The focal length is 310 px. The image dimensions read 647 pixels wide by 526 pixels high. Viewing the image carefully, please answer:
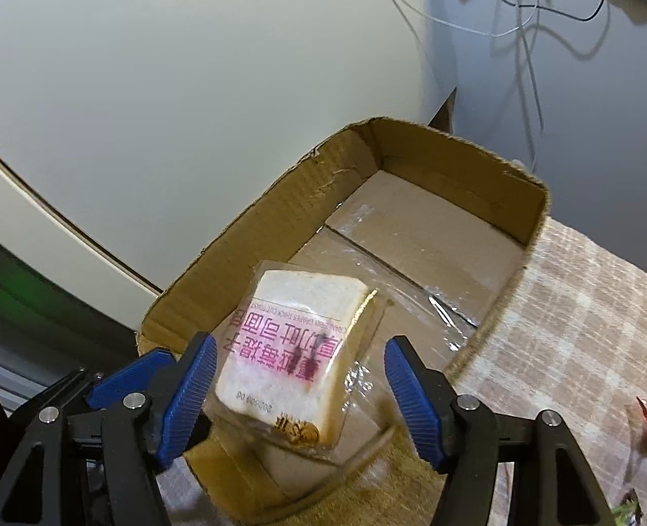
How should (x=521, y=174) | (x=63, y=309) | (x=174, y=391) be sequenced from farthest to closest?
(x=63, y=309), (x=521, y=174), (x=174, y=391)

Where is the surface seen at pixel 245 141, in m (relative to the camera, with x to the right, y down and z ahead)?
(-0.068, -0.108, 0.257)

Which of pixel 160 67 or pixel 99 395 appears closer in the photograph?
pixel 99 395

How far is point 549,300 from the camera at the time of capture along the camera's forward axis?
17.5 cm

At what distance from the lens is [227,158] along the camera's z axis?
25.0 centimetres

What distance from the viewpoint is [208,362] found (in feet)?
0.333

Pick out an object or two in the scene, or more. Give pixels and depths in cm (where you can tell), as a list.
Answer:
- checked cloth (574, 320)
- open cardboard box (463, 162): 20.1 cm

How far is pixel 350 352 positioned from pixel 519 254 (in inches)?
5.60

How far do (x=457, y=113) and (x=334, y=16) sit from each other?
447mm

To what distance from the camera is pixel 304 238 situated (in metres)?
0.264

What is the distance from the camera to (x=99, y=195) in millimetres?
177

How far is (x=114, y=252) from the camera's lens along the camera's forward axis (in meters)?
0.201

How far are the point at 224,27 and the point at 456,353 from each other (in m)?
0.294

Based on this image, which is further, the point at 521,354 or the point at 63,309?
the point at 63,309

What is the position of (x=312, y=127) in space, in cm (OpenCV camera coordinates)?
(-1.0, -14.3, 30.9)

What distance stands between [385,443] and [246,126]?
10.52 inches

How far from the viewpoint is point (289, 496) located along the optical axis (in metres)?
0.161

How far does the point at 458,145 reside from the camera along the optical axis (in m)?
0.193
